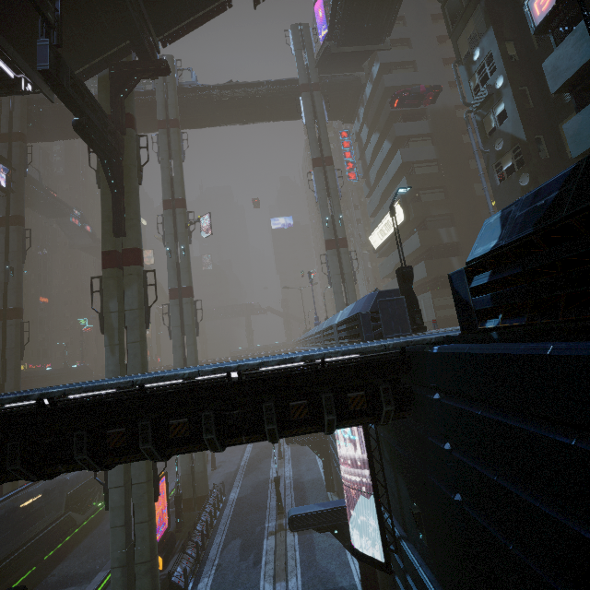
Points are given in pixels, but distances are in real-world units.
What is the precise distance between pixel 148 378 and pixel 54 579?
2695 centimetres

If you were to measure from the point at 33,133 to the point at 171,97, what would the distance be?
60.0ft

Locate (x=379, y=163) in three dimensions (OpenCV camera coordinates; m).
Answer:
(10.23, -15.93, 35.78)

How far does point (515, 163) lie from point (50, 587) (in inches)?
1544

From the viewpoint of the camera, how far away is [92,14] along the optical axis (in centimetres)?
1631

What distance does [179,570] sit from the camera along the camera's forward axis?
17.0 m

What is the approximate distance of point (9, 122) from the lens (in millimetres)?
29766

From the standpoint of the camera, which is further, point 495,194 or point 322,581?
point 495,194

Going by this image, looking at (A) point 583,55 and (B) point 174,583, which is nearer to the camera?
(A) point 583,55

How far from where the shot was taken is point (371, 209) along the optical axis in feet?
133

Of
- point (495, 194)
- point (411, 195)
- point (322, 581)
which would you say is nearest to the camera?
point (322, 581)

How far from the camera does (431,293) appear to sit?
2778 cm

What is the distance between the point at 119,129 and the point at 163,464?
41.2 meters

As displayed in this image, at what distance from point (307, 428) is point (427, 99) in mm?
31967

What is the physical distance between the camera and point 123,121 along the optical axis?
59.3 ft

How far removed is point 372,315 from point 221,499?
23.3 m

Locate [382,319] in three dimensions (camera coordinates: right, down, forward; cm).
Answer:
(357, 100, 1208)

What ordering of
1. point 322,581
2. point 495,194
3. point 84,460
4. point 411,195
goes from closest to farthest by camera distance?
1. point 84,460
2. point 322,581
3. point 495,194
4. point 411,195

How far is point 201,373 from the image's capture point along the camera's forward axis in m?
5.75

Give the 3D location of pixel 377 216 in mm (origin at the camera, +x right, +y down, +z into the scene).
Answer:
(10768, -10287, 38500)

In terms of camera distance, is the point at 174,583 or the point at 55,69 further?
the point at 174,583

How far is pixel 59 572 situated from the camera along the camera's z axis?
69.1 feet

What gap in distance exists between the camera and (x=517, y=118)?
1580cm
